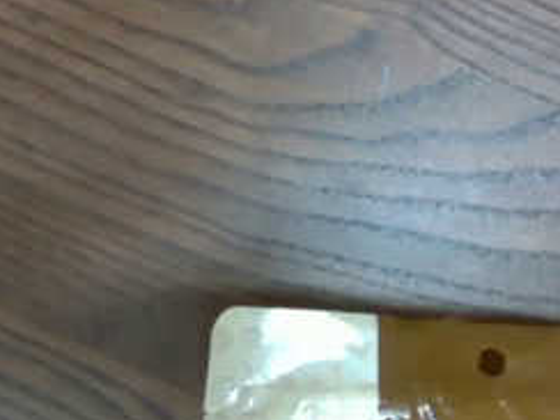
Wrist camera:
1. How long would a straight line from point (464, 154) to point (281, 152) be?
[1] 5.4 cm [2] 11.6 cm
[1] 5.4 cm
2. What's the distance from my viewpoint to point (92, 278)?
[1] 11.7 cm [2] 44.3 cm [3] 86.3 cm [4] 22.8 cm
[4] 22.8 cm
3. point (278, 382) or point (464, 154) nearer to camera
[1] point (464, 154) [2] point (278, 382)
[2] point (278, 382)
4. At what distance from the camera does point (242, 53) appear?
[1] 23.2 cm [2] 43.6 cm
[1] 23.2 cm
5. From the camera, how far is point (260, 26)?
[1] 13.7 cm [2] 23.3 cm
[2] 23.3 cm
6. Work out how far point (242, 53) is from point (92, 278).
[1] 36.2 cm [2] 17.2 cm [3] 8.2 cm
[3] 8.2 cm
